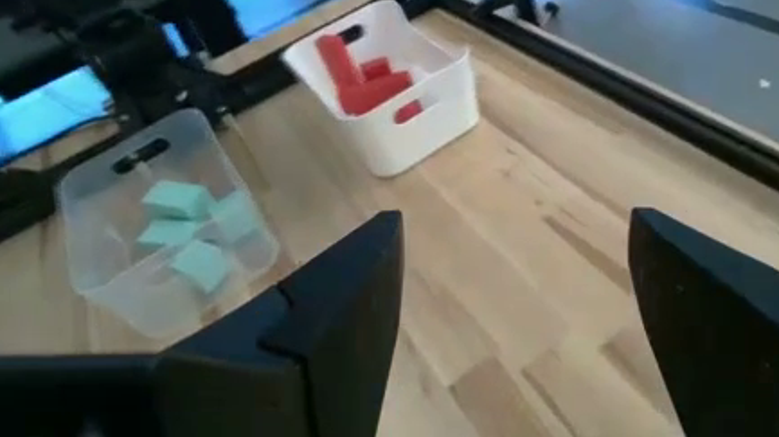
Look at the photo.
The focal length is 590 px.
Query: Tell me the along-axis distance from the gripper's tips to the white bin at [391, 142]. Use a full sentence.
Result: Looking down the gripper's axis, the fingertips are behind the white bin at [391, 142] by 0.398 m.
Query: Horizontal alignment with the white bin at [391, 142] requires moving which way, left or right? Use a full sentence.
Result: The side of the gripper that the white bin at [391, 142] is on is the left.
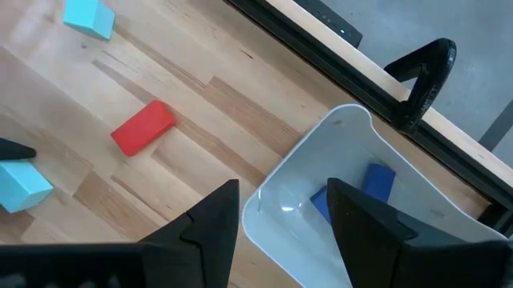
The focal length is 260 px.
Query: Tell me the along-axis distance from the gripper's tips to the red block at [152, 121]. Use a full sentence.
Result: Looking down the gripper's axis, the fingertips are behind the red block at [152, 121] by 0.169 m.
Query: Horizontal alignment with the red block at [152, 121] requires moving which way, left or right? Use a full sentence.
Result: The side of the gripper that the red block at [152, 121] is on is the left.
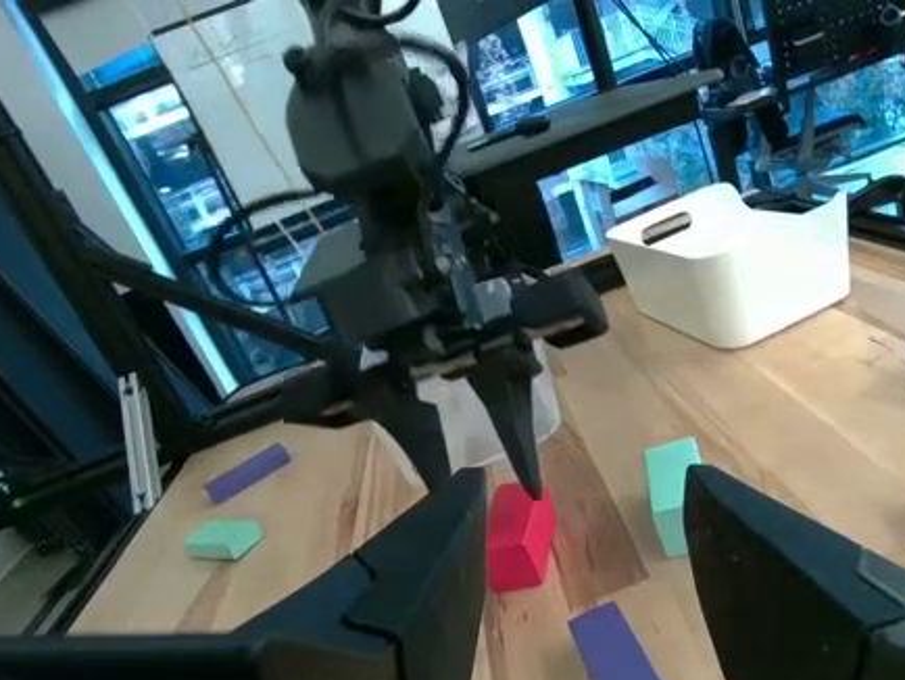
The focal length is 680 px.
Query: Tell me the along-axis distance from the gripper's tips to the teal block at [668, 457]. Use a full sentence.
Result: Looking down the gripper's axis, the fingertips are behind the teal block at [668, 457] by 0.236 m.
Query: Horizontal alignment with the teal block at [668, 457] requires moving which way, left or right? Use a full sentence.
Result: The side of the gripper that the teal block at [668, 457] is on is the right.
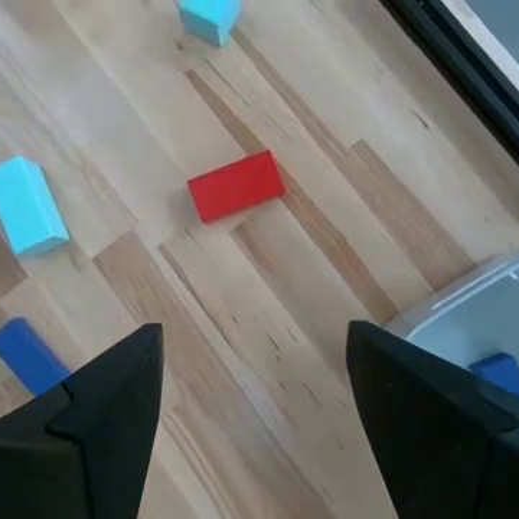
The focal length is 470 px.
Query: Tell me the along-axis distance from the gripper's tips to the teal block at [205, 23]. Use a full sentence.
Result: Looking down the gripper's axis, the fingertips are behind the teal block at [205, 23] by 0.257 m.
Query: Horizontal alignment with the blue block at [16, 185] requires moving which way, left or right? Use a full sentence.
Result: The side of the gripper that the blue block at [16, 185] is on is the left.
